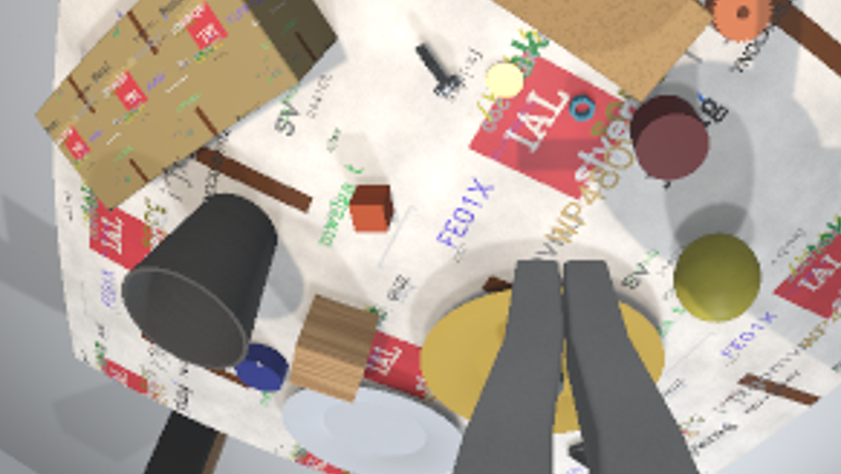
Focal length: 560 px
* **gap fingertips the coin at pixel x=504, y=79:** 185 millimetres
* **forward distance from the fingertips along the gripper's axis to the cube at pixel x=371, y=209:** 165 millimetres
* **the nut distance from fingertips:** 189 millimetres
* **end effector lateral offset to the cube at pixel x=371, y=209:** 95 millimetres to the left
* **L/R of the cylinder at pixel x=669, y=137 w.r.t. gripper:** right
